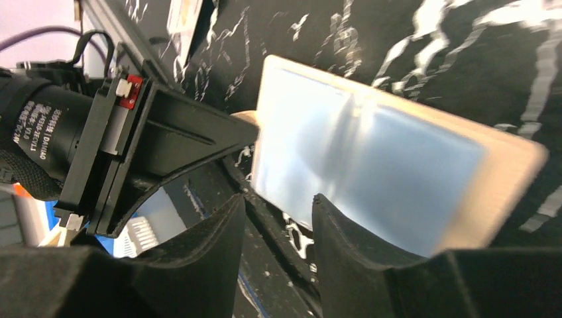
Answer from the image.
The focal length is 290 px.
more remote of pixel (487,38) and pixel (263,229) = Pixel (263,229).
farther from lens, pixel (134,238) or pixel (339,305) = Pixel (134,238).
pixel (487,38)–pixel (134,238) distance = 48.0 cm.
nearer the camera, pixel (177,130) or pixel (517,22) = Pixel (517,22).
